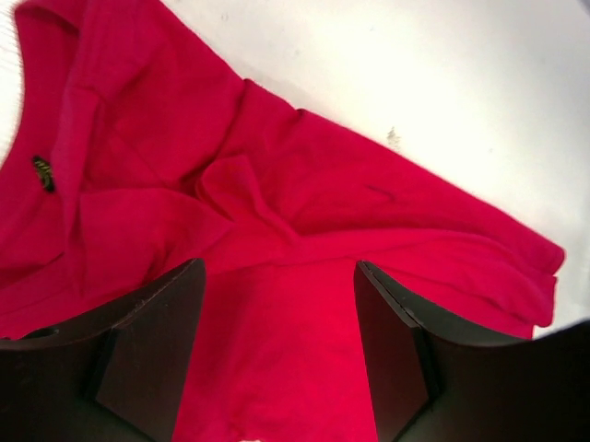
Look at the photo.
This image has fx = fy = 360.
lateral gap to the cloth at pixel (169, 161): 6.7 cm to the left
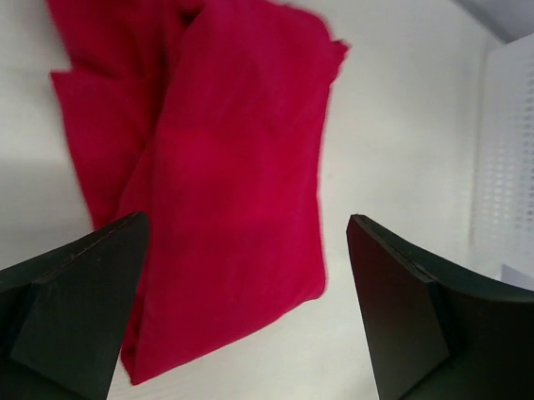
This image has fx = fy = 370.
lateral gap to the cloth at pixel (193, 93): 2.2 cm to the left
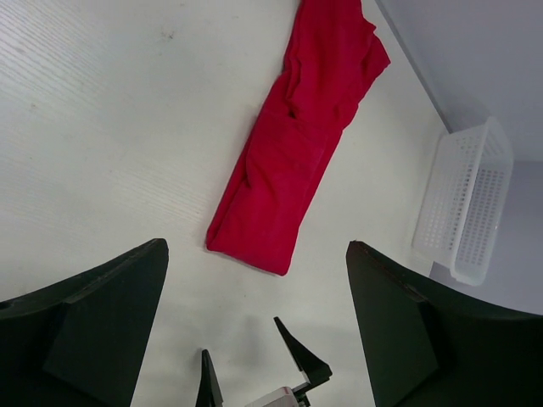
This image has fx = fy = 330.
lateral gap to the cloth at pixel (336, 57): 9.1 cm to the right
